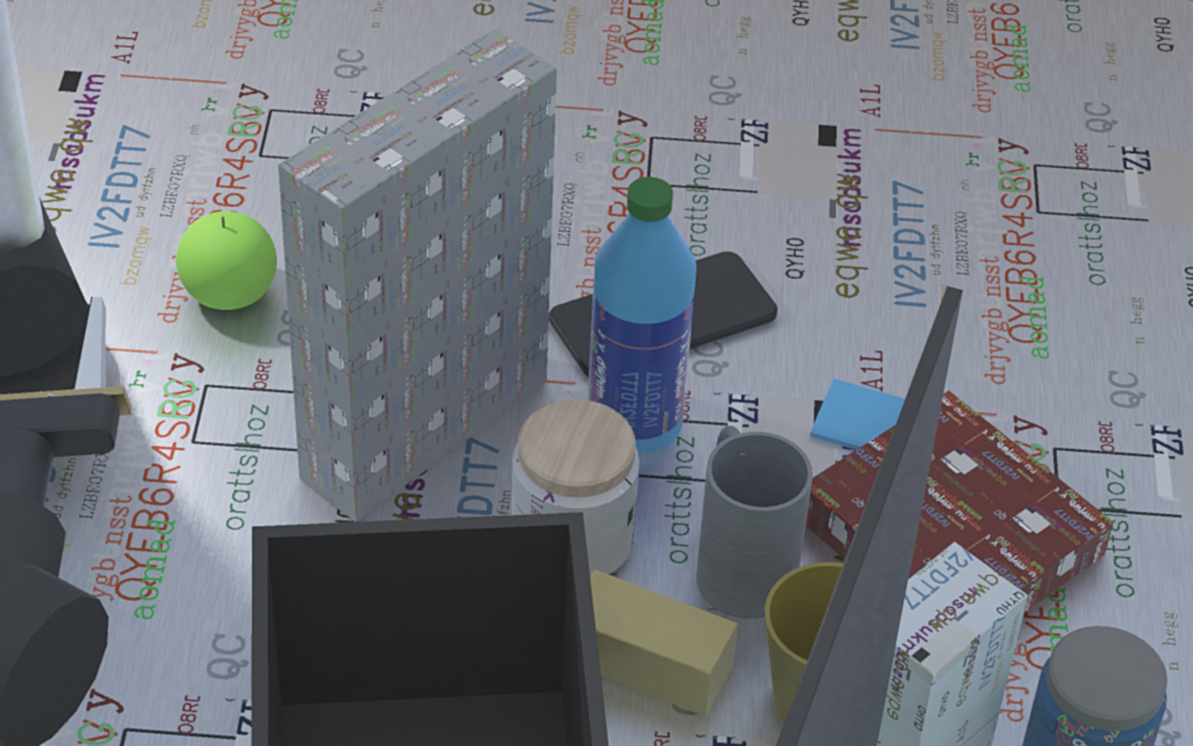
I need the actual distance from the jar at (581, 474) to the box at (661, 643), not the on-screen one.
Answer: 0.12 m
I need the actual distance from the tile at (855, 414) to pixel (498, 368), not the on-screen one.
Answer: 0.26 m
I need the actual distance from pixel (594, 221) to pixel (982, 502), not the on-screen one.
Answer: 0.41 m
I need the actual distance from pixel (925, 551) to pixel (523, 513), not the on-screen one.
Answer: 0.27 m
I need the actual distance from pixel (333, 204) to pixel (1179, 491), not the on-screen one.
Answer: 0.65 m
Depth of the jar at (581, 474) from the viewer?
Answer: 1.73 m
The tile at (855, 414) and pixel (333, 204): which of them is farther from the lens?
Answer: The tile at (855, 414)
